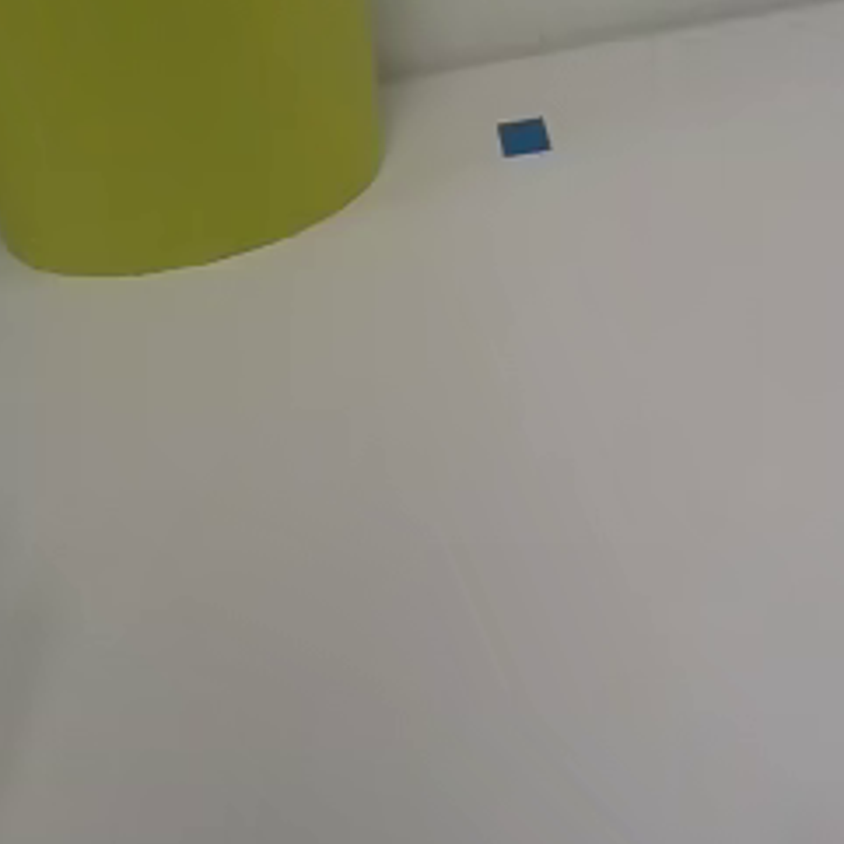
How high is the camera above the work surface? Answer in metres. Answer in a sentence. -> It's 0.20 m up.
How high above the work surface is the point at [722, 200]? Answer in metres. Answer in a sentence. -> It's 0.00 m up.
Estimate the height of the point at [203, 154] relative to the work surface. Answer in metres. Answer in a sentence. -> It's 0.04 m up.
